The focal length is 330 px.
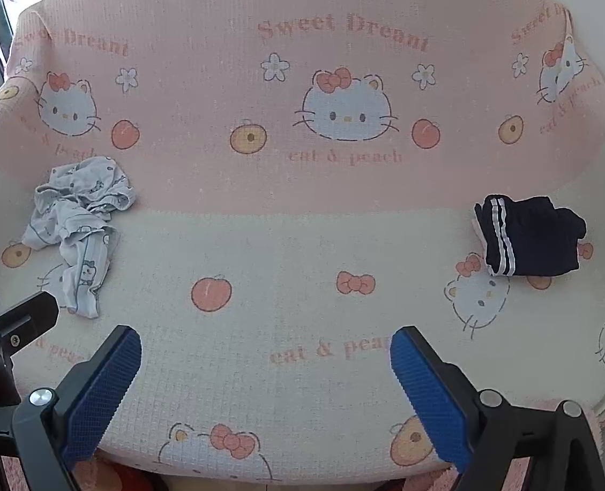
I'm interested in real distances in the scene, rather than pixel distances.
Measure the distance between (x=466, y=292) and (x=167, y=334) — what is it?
1.335 feet

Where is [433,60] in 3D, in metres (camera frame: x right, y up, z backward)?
(0.277, 0.369, -0.558)

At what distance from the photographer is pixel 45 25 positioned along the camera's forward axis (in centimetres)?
44.3

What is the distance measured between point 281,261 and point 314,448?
25.3 cm

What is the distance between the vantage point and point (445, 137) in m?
0.612

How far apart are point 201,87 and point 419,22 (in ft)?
1.490

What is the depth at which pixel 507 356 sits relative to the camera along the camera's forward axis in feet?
1.181

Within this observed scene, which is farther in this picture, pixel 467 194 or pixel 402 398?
pixel 467 194

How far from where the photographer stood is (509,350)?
1.198ft

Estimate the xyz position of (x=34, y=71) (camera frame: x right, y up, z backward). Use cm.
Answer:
(-56.6, 38.1, -46.0)

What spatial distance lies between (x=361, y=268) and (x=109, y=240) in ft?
1.276

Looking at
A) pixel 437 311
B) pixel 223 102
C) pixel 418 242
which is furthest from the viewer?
pixel 223 102

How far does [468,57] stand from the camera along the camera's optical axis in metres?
0.547

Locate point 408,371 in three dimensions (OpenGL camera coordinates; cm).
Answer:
(3.8, -4.4, -10.7)

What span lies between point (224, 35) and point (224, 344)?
0.537 meters

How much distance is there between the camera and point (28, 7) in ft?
1.345

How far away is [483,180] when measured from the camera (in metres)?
0.571

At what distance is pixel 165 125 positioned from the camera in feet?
1.927

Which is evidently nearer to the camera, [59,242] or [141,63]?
[59,242]

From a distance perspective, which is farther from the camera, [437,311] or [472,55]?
[472,55]

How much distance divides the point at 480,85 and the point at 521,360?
1.770 feet

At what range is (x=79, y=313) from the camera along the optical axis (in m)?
0.373

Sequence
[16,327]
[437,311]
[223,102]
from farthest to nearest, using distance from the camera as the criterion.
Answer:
1. [223,102]
2. [437,311]
3. [16,327]
